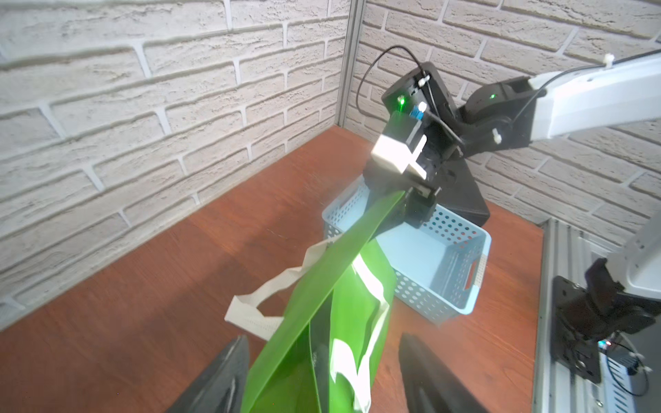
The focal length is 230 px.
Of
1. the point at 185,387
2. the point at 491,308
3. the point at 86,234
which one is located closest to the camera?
the point at 185,387

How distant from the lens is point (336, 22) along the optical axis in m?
0.66

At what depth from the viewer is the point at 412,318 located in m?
0.43

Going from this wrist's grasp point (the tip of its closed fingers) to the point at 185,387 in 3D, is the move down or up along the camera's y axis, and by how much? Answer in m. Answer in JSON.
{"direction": "down", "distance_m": 0.186}

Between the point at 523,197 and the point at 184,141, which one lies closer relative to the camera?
the point at 184,141

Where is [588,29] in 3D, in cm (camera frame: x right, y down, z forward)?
(53.2, -34.8, 46.9)

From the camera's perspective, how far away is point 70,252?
1.335 feet

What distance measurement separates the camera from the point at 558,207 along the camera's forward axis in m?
0.64

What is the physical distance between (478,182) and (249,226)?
706 mm

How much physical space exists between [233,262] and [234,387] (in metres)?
0.42

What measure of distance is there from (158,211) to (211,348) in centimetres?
30.2

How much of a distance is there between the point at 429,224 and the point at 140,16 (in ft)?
2.07

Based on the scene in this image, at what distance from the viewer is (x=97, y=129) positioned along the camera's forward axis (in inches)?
13.93

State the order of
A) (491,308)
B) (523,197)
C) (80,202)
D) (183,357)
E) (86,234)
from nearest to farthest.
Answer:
(183,357), (80,202), (86,234), (491,308), (523,197)

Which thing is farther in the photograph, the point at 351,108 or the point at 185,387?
the point at 351,108

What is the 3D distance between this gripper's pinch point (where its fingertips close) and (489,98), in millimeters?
340

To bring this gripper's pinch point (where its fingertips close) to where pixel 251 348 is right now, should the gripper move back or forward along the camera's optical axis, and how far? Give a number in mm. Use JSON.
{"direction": "forward", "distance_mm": 280}

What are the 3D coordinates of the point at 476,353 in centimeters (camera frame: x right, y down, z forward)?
(26.7, 23.2, 40.8)

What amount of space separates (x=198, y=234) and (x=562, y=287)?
0.80m

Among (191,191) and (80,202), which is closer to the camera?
(80,202)

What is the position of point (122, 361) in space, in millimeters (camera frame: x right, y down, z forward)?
(-306, 209, 348)

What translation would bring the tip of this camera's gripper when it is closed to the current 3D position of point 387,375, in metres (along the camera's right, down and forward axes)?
(0.099, 0.192, 0.273)

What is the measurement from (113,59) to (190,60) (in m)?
0.11

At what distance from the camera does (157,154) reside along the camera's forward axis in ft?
1.46

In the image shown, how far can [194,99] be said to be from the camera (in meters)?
0.45

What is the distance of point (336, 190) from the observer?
642 millimetres

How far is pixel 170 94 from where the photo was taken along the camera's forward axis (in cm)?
41.1
